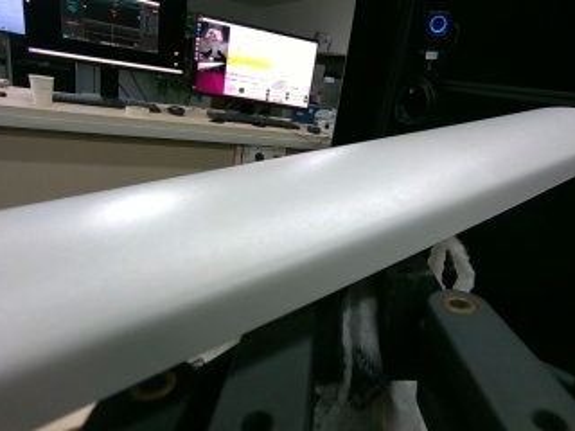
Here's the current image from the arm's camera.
Estimate the distance from the camera to the spot at [44, 69]. [m] Tell me briefly.
=> About 1.80 m.
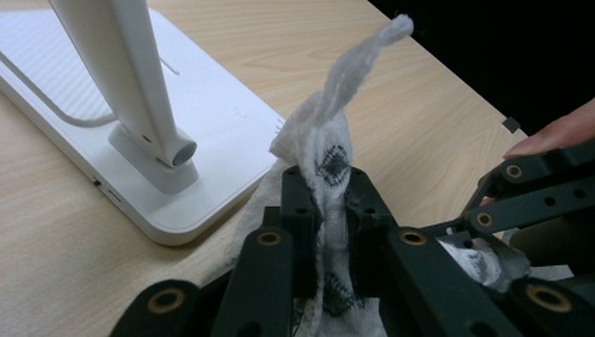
Estimate the distance from the camera to the spot at [62, 238]. [m] Tell me briefly.
=> About 0.13 m.
